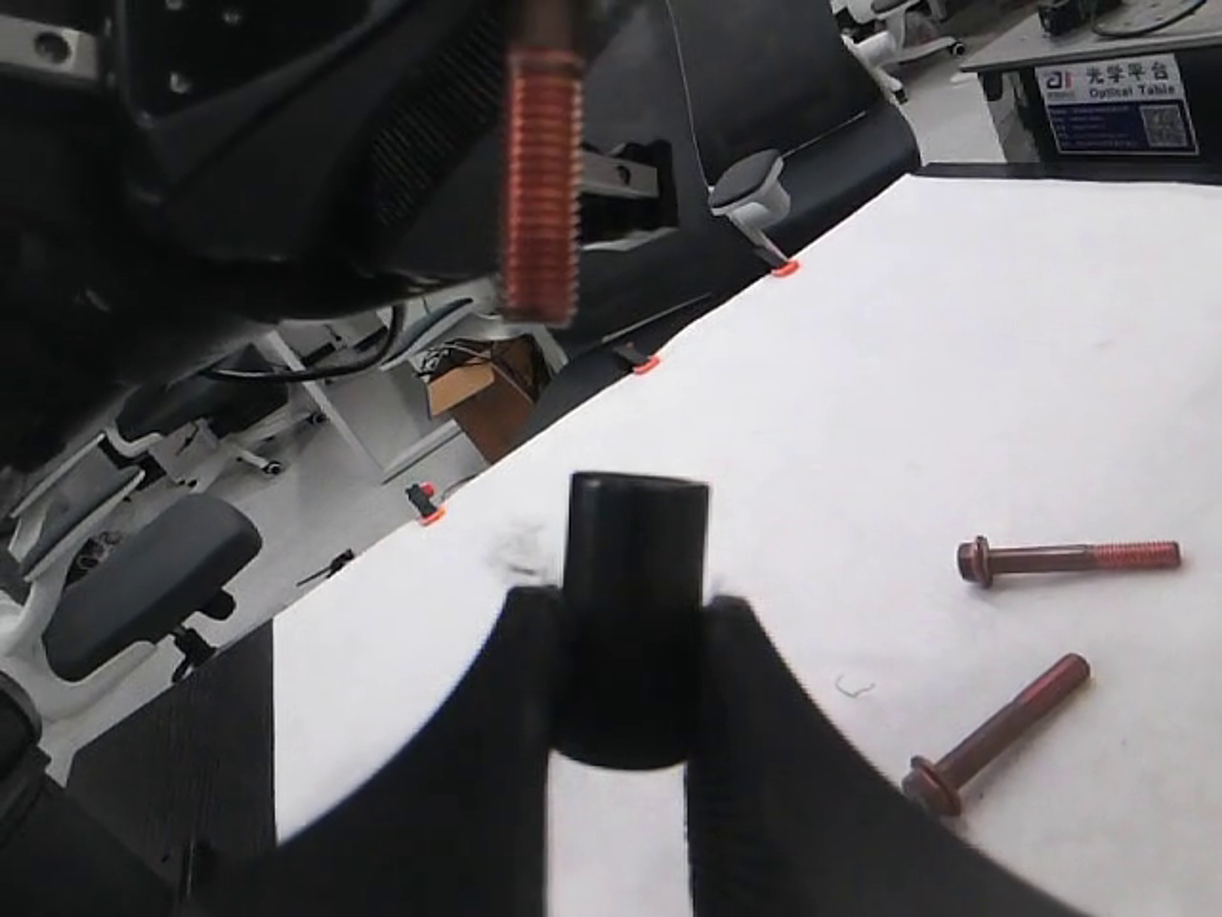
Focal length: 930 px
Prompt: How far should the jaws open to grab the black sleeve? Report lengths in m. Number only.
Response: 0.016

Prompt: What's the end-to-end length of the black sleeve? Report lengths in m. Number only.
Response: 0.033

